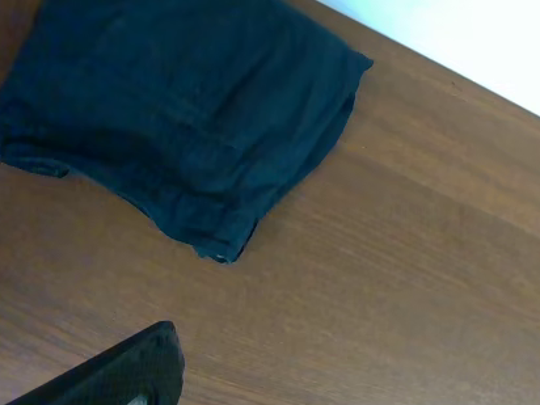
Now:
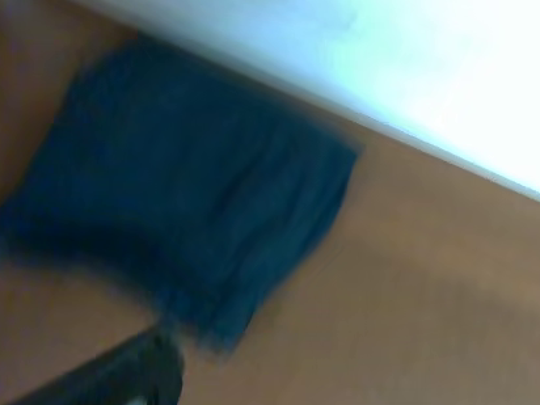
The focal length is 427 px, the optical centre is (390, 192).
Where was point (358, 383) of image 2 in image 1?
[359, 296]
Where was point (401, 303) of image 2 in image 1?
[404, 222]
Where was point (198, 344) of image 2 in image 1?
[201, 253]
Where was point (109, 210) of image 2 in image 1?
[104, 114]
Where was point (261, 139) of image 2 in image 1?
[263, 45]
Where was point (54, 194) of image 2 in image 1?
[44, 94]
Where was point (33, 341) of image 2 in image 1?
[37, 244]
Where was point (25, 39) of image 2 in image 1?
out of view
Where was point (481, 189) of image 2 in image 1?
[490, 112]
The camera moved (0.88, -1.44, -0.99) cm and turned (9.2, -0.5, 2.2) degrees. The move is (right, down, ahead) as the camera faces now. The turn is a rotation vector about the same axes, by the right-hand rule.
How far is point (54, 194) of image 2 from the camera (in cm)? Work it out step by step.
In image 1: (44, 94)
Lens distortion: too large to triangulate
Depth ≈ 34.7 cm
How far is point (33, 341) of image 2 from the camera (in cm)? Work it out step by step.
In image 1: (37, 244)
Lens distortion: too large to triangulate
Depth ≈ 35.2 cm
